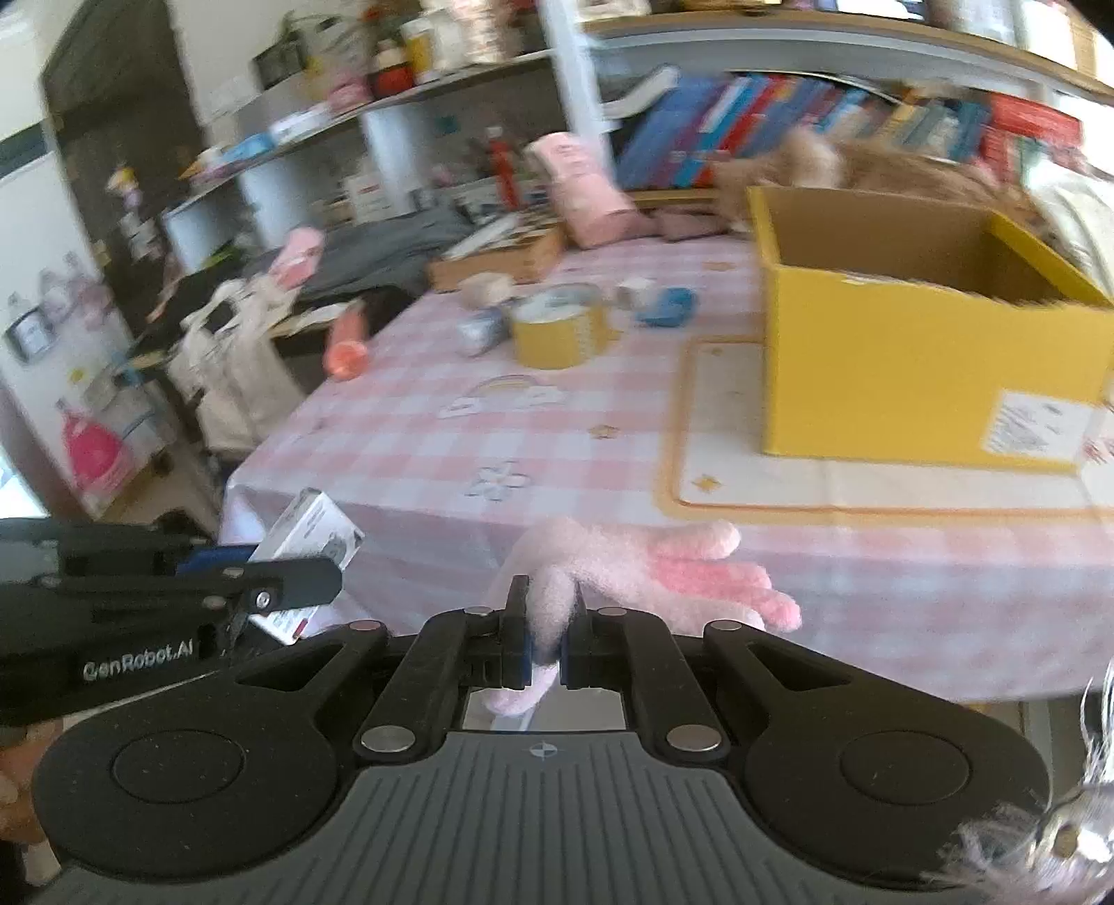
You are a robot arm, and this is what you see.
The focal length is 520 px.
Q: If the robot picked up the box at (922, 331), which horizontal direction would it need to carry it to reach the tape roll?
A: left
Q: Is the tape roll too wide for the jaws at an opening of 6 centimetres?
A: yep
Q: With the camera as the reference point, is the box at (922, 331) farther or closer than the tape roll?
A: closer
